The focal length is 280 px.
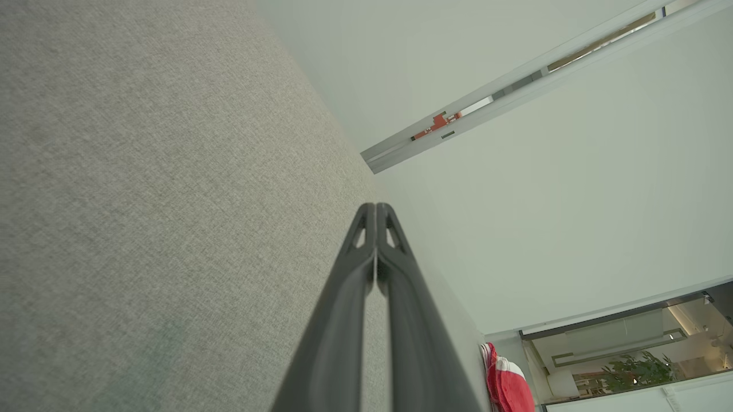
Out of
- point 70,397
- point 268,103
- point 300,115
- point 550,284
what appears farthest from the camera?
point 550,284

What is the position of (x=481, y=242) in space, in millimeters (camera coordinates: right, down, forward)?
(384, 154, 918)

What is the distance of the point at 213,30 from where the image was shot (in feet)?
0.872

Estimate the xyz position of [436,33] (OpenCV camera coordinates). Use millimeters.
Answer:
(161, -368, 627)

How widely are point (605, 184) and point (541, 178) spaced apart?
0.569ft

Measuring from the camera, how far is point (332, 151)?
1.202 ft

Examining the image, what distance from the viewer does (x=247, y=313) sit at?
181mm

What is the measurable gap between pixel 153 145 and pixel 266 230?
94 millimetres

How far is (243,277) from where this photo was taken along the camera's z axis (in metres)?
0.188

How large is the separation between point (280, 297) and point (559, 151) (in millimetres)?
791

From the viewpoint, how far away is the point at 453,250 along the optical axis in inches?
37.60

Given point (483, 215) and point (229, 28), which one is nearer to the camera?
point (229, 28)

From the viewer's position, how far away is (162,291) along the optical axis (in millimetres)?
147

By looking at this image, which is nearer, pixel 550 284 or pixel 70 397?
pixel 70 397

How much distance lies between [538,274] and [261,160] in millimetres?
1045

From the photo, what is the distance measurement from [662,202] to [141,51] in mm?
1151

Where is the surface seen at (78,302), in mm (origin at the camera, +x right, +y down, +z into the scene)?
(-129, 48, 118)

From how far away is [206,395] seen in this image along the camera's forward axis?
5.77 inches

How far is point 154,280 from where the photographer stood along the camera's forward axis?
5.73 inches

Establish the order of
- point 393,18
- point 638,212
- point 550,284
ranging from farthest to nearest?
1. point 550,284
2. point 638,212
3. point 393,18

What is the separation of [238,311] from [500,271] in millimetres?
996

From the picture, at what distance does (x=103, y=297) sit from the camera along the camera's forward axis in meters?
0.126
